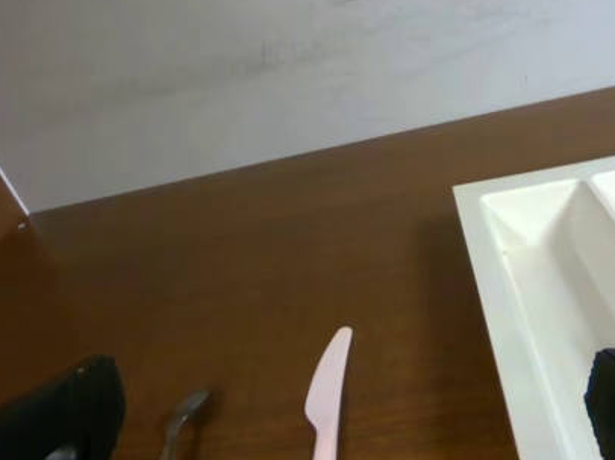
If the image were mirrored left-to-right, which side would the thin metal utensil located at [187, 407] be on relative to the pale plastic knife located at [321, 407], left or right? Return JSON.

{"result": "right"}

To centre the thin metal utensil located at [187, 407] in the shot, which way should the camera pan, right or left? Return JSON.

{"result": "left"}

